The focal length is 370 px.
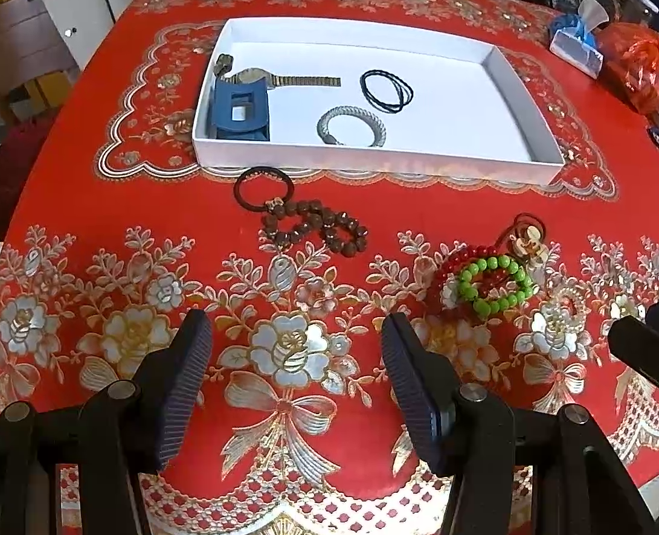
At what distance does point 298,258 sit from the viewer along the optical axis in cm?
26.2

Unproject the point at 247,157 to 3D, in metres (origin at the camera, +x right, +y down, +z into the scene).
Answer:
(-0.064, -0.086, 0.277)

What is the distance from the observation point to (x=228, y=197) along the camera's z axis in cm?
27.7

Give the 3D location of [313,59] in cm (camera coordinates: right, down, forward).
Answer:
(-1.4, -22.9, 36.5)

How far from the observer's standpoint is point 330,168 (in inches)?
11.74

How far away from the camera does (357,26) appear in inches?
14.45

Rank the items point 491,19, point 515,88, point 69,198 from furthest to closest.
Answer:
point 491,19 > point 515,88 > point 69,198

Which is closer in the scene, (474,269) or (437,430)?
(437,430)

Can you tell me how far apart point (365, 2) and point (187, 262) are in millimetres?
475

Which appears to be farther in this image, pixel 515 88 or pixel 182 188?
pixel 515 88

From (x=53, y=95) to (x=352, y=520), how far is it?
5.020 feet

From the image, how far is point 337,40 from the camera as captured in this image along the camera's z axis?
0.380m

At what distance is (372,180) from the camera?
0.984 ft

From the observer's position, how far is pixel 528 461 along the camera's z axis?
7.1cm

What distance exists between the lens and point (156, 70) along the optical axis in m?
0.342

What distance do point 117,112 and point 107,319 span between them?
0.222 metres

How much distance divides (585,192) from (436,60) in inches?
9.32
